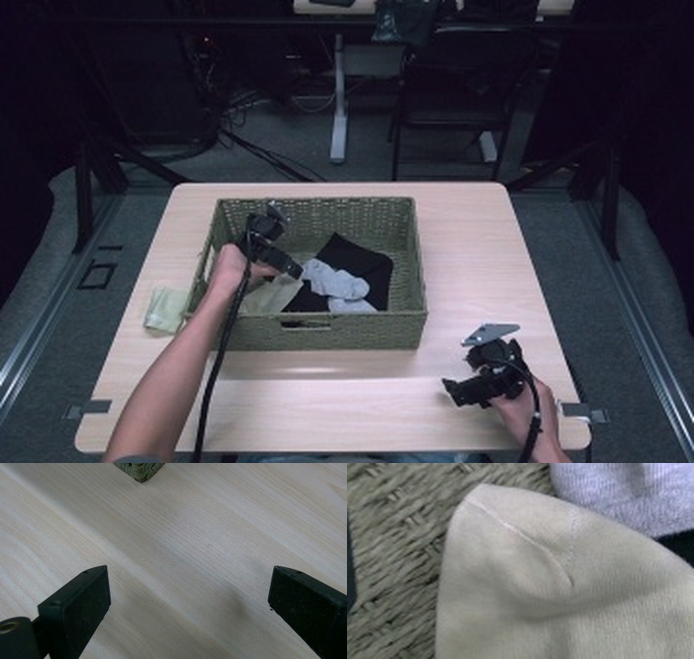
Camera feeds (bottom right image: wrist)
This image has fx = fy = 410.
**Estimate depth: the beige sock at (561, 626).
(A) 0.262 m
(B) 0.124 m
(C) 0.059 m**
B

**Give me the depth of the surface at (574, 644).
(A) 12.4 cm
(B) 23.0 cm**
A

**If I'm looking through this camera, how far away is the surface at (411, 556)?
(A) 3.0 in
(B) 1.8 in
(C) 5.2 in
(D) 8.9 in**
C

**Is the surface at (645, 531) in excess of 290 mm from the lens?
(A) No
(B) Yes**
A

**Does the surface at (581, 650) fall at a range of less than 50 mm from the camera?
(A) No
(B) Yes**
A

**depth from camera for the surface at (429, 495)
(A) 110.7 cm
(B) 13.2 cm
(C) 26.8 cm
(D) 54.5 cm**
B

